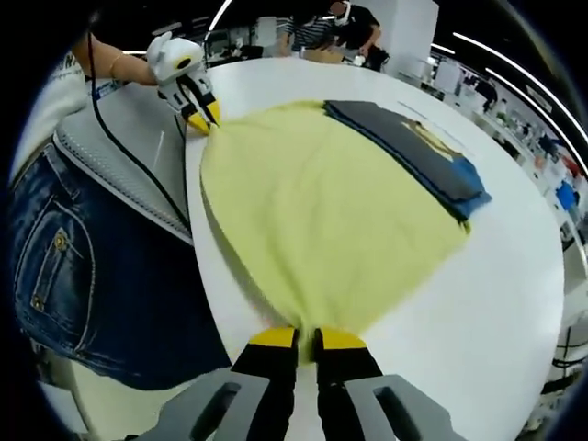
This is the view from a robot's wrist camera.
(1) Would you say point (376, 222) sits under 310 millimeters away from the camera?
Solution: yes
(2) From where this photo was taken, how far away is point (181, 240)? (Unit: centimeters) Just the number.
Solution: 17.6
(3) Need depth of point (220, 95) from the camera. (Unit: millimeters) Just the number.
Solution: 402
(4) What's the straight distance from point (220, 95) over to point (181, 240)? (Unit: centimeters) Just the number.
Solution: 46.8
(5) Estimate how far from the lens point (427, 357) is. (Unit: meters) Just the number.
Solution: 0.102
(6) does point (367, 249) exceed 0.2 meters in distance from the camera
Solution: no
